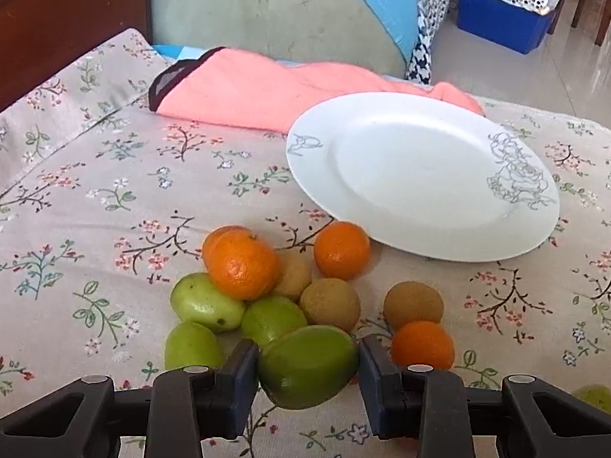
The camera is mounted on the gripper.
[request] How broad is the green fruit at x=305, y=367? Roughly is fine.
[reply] That'd be about 0.03 m.
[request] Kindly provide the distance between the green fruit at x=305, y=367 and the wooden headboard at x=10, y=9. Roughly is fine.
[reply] Estimated: 0.37 m.
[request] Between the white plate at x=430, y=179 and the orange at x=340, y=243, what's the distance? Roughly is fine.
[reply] Estimated: 0.12 m.
